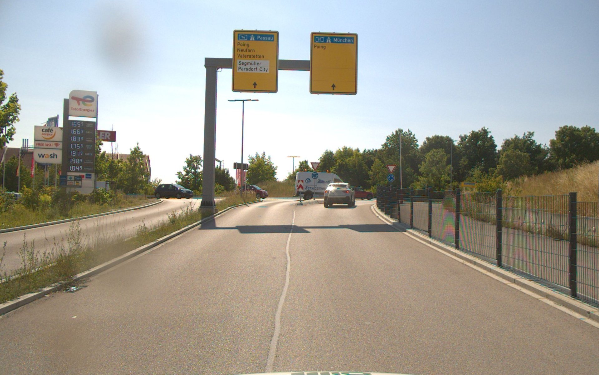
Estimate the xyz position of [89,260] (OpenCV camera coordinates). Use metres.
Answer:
(-4.09, 1.37, 9.59)

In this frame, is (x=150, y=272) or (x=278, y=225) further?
(x=278, y=225)

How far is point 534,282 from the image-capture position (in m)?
7.70

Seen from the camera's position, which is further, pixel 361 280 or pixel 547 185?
pixel 547 185

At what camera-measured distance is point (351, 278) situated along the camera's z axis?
8.31 m

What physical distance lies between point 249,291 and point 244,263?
2837 mm

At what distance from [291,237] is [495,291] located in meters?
8.13

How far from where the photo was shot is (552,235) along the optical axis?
53.6 feet

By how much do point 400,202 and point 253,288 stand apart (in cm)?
1222

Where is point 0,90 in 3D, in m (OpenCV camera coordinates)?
(-10.62, -3.14, 17.62)

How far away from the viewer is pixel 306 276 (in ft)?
28.0

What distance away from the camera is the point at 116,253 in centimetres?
1080

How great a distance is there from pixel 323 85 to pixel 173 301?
19.8m

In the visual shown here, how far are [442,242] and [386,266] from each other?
11.7 ft

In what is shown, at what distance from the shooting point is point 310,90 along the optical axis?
83.5 ft

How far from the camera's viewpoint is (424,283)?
7.95m

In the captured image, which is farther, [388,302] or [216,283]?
[216,283]

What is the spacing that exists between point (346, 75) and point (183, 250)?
15.8m

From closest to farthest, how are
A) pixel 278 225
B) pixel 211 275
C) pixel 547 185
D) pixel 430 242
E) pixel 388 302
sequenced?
pixel 388 302 → pixel 211 275 → pixel 430 242 → pixel 278 225 → pixel 547 185

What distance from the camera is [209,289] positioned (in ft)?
24.8

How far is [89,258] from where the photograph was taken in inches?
379

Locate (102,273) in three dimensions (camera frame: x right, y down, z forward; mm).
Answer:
(-3727, 1561, 9279)

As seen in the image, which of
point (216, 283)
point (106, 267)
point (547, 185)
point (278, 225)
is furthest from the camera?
point (547, 185)
